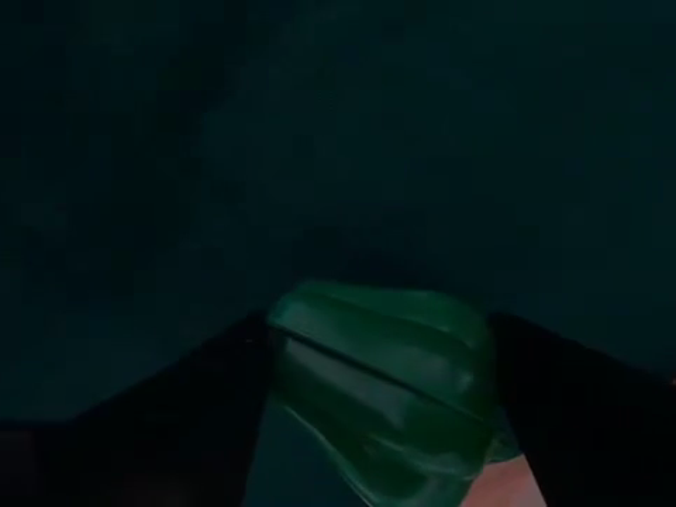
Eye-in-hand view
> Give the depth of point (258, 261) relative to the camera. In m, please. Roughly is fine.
0.11 meters
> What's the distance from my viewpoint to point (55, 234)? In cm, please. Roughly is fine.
9 centimeters
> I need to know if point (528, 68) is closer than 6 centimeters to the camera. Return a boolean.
false
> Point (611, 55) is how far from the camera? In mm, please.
92 millimeters
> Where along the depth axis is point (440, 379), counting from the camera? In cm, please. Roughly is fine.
8 centimeters
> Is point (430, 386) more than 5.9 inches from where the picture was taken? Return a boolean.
false
